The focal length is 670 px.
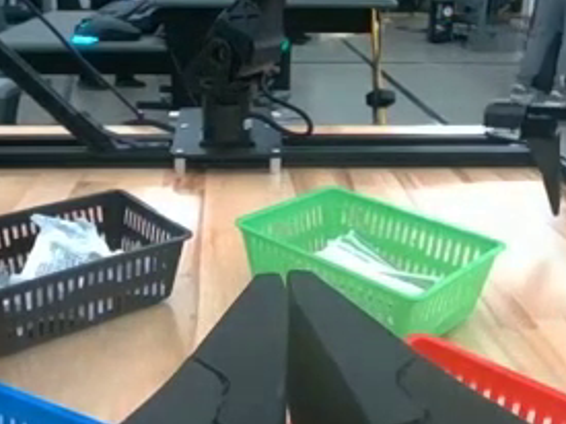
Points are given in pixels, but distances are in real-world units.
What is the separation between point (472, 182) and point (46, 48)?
0.82 meters

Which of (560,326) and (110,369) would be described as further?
(560,326)

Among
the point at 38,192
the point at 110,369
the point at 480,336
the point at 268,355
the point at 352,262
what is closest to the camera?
the point at 268,355

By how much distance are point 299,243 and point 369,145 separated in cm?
32.8

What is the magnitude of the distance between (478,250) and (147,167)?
1.367 ft

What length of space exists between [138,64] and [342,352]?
49.43 inches

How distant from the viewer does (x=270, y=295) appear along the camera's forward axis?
9.4 centimetres

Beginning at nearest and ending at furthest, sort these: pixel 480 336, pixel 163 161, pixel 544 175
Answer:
1. pixel 480 336
2. pixel 544 175
3. pixel 163 161

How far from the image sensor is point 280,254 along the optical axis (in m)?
0.45

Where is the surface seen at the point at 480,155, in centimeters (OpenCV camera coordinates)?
(23.0, -6.7, 80.2)

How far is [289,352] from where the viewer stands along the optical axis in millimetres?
83

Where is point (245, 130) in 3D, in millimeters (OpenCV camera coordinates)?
(-44, -95, 771)

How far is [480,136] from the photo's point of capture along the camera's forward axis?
2.820 feet

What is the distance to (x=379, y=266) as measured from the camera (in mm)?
506

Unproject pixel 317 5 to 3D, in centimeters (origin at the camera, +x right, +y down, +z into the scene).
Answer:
(7.2, -44.1, 141.6)

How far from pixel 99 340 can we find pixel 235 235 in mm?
190

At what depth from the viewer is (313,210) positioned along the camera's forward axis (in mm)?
539

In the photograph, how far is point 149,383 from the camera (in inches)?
15.57

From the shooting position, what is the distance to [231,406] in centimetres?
6.3

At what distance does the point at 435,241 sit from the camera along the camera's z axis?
19.34 inches

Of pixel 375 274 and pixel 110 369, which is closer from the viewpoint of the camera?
pixel 110 369

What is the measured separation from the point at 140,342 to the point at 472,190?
1.409 ft

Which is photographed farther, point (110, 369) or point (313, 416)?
point (110, 369)
